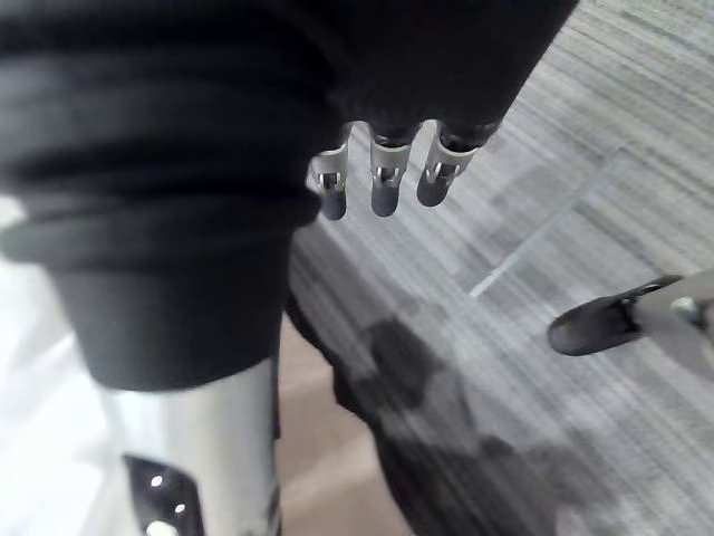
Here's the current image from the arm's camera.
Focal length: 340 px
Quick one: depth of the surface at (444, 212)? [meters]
Around 0.637 meters.
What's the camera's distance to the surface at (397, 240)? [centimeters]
Around 67.0 centimeters.
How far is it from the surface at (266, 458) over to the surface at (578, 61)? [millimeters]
Around 790 millimeters.
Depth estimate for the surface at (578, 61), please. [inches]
Around 23.2 inches.
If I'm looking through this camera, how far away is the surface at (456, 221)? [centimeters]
Around 62.5 centimeters.
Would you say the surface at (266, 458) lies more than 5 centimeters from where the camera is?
Yes.
